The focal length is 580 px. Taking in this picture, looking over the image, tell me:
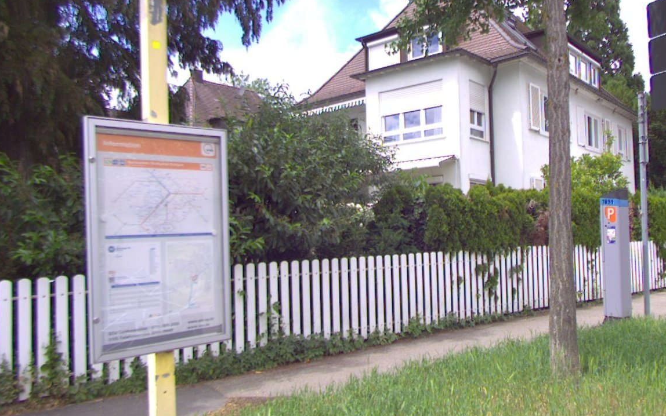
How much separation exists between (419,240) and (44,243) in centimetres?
535

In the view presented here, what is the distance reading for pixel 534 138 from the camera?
707 inches

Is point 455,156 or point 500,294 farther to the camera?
point 455,156

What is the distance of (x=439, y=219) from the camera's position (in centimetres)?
811

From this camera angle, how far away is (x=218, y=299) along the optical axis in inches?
242

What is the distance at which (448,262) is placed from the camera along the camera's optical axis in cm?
813

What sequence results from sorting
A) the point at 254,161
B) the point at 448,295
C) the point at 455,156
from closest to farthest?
the point at 254,161 < the point at 448,295 < the point at 455,156

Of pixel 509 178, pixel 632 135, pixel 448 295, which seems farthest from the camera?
pixel 632 135

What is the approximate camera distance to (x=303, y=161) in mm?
7709

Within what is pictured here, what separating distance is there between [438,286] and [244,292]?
9.77 feet

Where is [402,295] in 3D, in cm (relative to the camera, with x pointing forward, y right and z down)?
(763, 94, 112)

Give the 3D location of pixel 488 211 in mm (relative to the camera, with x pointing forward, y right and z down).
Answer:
(8698, 2402, 51)

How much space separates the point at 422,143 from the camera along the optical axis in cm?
1760

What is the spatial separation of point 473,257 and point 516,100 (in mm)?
10608

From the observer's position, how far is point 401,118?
18.3 m

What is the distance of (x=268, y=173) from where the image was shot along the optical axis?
21.8 ft

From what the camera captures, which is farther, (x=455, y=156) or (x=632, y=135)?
(x=632, y=135)

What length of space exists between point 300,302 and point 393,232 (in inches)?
72.6

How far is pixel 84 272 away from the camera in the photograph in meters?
6.31

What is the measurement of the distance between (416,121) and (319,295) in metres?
14.1

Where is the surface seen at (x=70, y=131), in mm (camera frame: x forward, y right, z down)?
(7670, -3317, -930)

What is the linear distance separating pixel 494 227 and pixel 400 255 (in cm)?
199
